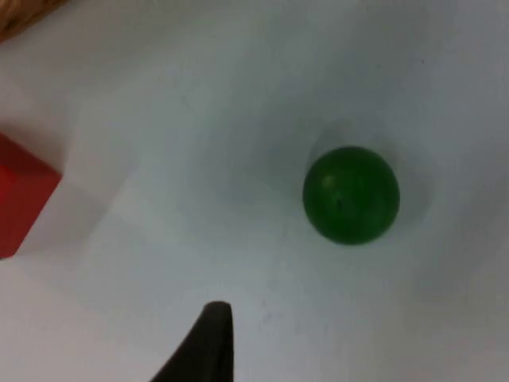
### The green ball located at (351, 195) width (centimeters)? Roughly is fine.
Roughly 4 cm.

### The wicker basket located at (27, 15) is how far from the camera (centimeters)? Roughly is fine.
Roughly 23 cm.

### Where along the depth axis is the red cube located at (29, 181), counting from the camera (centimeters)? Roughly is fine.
Roughly 22 cm.

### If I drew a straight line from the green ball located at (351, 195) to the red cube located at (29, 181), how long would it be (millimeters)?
Roughly 141 mm.

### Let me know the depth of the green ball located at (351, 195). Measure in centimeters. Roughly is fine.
Roughly 21 cm.

